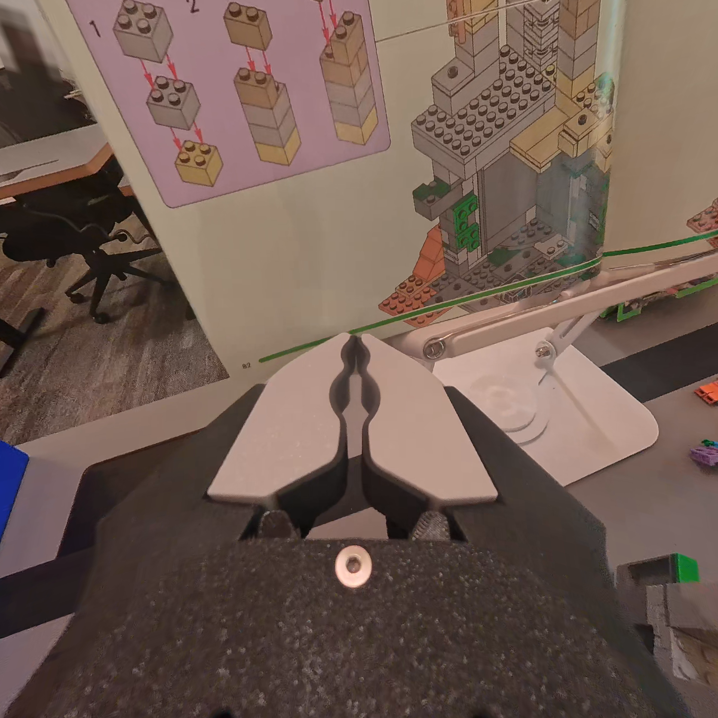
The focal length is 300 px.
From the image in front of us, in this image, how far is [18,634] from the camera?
0.240 m

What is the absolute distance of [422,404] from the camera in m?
0.088

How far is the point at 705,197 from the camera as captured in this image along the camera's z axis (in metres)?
0.120

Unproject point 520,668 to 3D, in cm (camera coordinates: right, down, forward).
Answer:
(2.1, 4.1, 4.0)

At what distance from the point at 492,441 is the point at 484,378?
25.5cm

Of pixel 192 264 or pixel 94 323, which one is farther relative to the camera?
pixel 94 323

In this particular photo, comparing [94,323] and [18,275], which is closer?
[94,323]

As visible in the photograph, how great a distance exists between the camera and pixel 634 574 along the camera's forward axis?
0.621ft

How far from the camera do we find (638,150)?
125mm

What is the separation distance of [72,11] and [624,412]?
0.408m

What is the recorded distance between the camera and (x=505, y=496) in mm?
64

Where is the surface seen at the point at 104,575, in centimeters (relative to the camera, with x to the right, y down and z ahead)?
(-4.3, 3.6, 5.1)

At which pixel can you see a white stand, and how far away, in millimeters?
(583, 404), 287 millimeters

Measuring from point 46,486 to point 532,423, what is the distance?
50.1 centimetres

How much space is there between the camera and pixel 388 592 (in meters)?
0.046

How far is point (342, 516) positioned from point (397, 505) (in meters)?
0.219

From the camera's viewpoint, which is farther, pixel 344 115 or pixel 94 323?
pixel 94 323

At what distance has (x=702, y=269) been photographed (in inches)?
5.91
